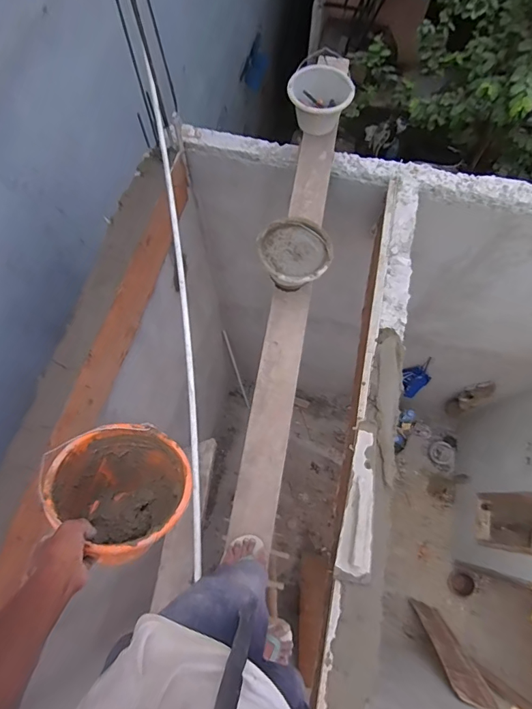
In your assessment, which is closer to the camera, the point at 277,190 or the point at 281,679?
the point at 281,679

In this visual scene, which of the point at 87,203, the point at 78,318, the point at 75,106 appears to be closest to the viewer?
the point at 78,318

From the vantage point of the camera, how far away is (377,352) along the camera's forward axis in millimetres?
1510

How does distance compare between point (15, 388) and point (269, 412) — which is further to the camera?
point (15, 388)

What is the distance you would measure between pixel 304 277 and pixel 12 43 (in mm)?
1440

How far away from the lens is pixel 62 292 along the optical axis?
223.3 cm

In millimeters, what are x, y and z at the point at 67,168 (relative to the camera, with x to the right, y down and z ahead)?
(-936, -878, 1988)

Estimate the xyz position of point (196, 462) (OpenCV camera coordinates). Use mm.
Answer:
(-226, 350, 1362)

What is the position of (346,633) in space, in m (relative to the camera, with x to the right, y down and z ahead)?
(0.234, 0.817, 1.231)

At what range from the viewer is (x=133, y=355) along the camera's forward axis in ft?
6.91

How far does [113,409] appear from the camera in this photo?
2.08m

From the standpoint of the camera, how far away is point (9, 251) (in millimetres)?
1897

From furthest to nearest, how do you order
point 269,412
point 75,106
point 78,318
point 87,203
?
point 87,203
point 75,106
point 78,318
point 269,412

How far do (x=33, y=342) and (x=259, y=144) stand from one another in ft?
4.91

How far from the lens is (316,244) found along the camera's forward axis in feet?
4.45

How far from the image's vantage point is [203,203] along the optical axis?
214.2cm

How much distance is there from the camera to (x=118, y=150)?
2.16m

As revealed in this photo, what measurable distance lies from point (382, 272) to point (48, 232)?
158.4 centimetres

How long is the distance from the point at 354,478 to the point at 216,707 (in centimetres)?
103.9

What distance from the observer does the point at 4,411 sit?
80.15 inches

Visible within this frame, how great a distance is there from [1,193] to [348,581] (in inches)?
78.10

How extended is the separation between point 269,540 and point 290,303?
773mm
